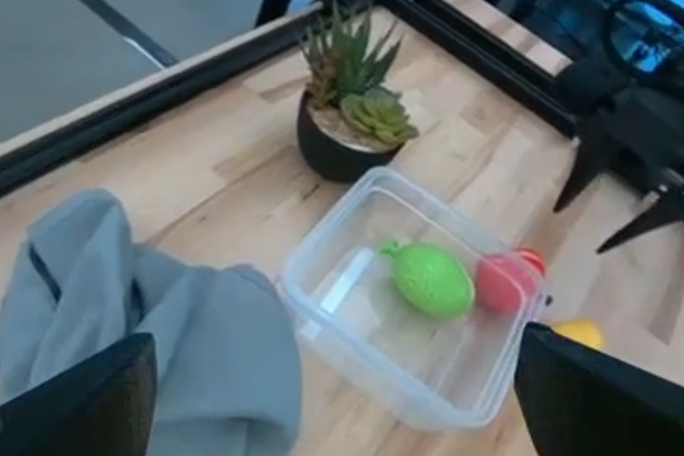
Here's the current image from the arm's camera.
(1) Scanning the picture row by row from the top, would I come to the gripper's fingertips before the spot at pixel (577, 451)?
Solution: yes
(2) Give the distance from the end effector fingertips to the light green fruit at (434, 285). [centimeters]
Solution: 38.2
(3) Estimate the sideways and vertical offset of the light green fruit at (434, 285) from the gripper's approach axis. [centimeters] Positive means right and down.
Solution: (11.2, 13.1)
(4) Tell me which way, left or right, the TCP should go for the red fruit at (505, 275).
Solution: right
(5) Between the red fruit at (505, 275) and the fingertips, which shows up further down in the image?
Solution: the fingertips
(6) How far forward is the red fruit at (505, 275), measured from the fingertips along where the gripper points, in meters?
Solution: 0.356
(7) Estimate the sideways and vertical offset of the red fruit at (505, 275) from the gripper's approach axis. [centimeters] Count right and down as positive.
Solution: (17.3, 12.9)
